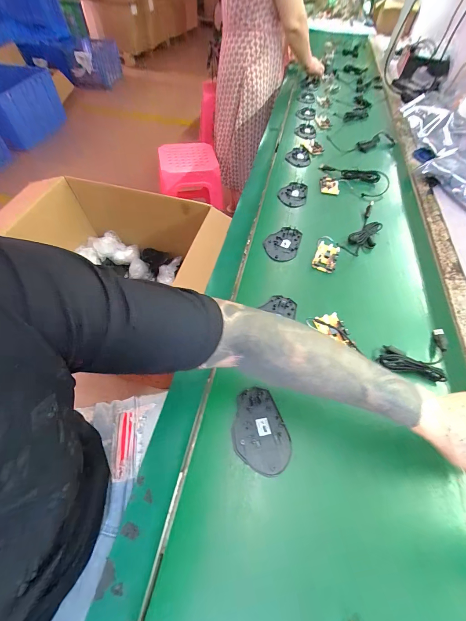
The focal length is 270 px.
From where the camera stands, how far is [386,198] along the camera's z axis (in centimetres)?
72.1

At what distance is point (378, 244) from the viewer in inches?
23.83

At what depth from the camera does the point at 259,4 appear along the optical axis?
1027 mm

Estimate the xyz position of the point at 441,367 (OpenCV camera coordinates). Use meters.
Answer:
(0.333, 0.091, 0.427)

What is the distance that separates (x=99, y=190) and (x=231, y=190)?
768mm

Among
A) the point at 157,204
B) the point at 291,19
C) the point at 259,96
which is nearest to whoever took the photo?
the point at 157,204

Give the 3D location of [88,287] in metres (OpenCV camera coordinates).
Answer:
(-0.107, -0.017, 0.196)

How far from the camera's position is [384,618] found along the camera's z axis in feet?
1.037

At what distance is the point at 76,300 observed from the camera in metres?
0.190

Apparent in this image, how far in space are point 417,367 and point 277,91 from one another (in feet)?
4.804

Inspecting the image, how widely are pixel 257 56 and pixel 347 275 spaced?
1.181 metres

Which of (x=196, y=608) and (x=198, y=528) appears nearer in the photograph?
(x=196, y=608)

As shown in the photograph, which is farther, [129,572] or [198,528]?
[198,528]

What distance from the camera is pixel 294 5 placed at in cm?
97.1

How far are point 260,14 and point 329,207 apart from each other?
35.98 inches

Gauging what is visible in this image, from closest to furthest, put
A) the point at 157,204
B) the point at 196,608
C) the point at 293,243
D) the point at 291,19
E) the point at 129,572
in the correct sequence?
the point at 129,572
the point at 196,608
the point at 293,243
the point at 157,204
the point at 291,19

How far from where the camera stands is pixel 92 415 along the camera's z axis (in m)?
0.505

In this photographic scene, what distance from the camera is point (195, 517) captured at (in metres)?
0.416

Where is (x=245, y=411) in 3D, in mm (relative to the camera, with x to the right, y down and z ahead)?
(17, 143, 376)

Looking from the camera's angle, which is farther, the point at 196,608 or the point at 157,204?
the point at 157,204

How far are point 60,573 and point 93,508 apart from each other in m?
0.072

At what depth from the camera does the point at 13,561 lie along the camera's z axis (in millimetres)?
233

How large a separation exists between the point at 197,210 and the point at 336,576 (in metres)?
0.828
